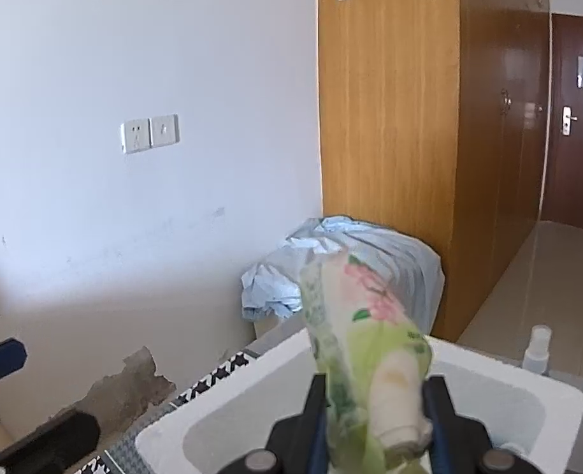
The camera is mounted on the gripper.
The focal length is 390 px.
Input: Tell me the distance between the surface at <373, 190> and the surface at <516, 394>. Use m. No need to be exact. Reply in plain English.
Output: Looks like 1.4 m.
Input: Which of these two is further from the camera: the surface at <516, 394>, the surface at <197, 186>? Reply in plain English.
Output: The surface at <197, 186> is the more distant one.
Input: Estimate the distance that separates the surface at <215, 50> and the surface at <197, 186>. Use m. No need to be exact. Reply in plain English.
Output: Approximately 0.4 m.
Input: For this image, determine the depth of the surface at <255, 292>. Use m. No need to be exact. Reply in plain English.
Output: Depth: 1.3 m.
